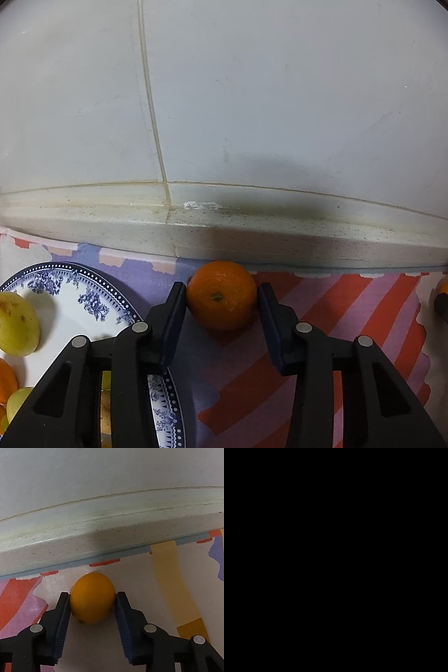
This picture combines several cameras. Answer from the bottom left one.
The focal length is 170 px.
Q1. the yellow-orange fruit at column 92, row 597 broader than 0.06 metres
Reply YES or NO.
A1. NO.

Q2. What's the depth of the yellow-orange fruit at column 92, row 597 in this frame? Answer in a sentence.
A2. Seen from the camera, the yellow-orange fruit at column 92, row 597 lies at a depth of 0.11 metres.

